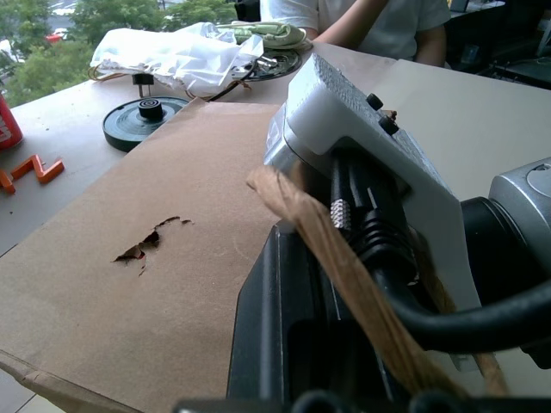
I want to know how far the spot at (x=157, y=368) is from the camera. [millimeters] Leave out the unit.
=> 98
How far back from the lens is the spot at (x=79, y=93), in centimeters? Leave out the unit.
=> 51.4
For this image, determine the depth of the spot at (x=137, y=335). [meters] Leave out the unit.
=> 0.107
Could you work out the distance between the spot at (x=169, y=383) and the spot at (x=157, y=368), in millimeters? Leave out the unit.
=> 6
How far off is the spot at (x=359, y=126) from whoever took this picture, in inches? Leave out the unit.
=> 3.2
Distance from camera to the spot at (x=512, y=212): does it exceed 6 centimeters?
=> yes
